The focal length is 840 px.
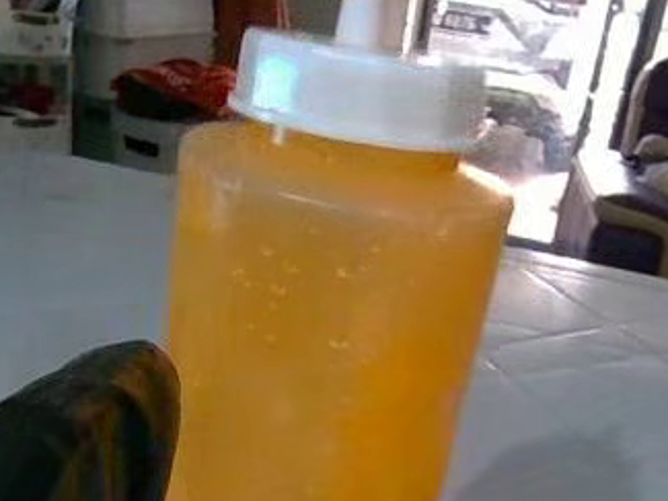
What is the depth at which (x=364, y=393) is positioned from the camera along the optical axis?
0.431 feet

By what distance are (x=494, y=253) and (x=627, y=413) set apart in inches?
12.50

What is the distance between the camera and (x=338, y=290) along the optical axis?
0.415 feet

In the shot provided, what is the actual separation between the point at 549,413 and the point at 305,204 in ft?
1.027

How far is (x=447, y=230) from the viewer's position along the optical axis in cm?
12.5

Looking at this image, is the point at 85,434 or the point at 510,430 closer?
the point at 85,434

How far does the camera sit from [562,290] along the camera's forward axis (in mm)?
597

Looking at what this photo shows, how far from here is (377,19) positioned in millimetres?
126

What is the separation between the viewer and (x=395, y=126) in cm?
12.7

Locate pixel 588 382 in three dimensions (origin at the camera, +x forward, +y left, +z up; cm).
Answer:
(44.7, -14.0, -7.3)

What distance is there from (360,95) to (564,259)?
1.894 feet

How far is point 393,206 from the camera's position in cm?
12.4

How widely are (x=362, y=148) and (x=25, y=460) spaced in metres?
0.078

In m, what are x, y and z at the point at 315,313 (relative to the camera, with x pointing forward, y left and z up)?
(0.128, 0.003, -0.010)

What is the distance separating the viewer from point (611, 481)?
0.348 meters

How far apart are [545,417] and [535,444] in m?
0.030

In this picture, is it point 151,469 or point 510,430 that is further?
point 510,430

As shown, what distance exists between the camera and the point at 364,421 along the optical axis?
134 millimetres

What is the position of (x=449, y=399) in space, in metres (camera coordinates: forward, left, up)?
(0.141, -0.020, -0.026)
